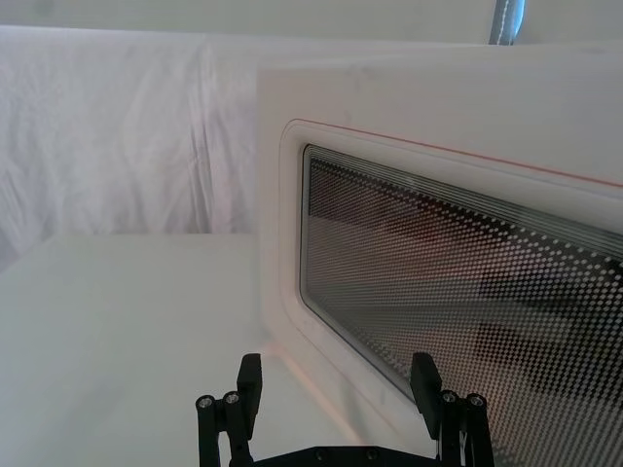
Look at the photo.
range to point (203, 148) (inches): 25.3
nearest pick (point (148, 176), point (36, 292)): point (36, 292)
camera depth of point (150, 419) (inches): 11.5
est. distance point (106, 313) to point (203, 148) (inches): 12.9
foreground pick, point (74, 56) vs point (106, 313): point (106, 313)
